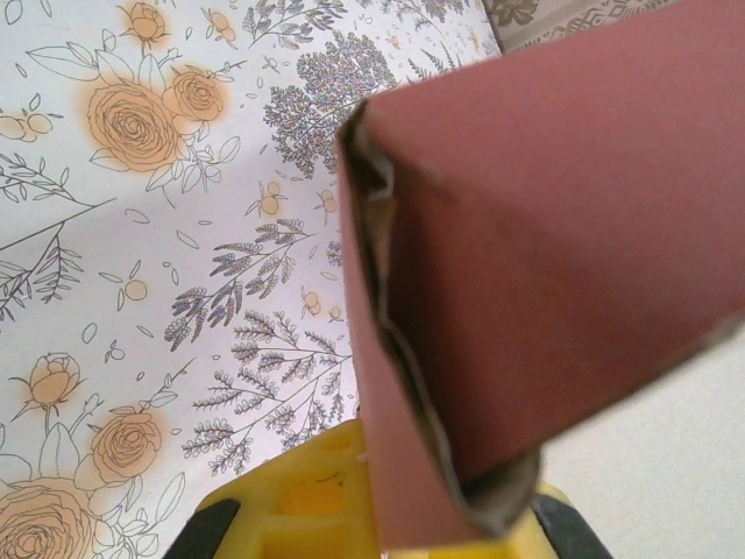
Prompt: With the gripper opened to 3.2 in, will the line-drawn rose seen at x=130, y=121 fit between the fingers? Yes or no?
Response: Yes.

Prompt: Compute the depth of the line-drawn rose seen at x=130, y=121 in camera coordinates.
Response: ~8.3 in.

